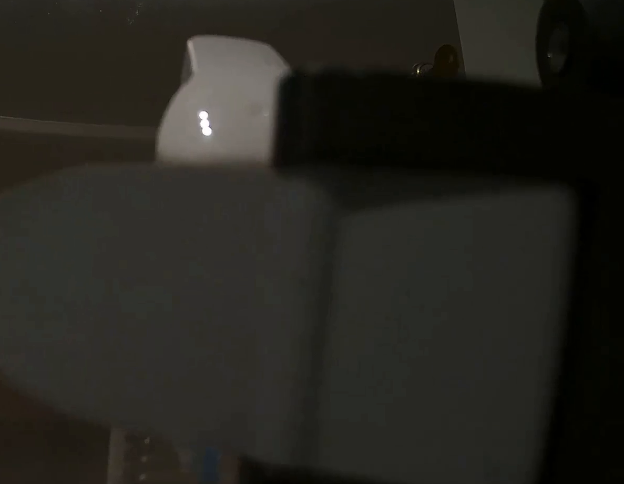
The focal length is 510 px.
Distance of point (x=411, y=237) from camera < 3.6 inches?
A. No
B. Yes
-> B
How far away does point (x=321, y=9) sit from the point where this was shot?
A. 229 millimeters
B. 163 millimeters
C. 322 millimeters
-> C
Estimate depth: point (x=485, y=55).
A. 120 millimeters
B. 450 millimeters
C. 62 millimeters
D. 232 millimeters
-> B
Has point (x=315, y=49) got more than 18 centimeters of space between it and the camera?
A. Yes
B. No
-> A
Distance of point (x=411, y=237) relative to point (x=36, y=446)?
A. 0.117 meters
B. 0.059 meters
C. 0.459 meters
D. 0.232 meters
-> D
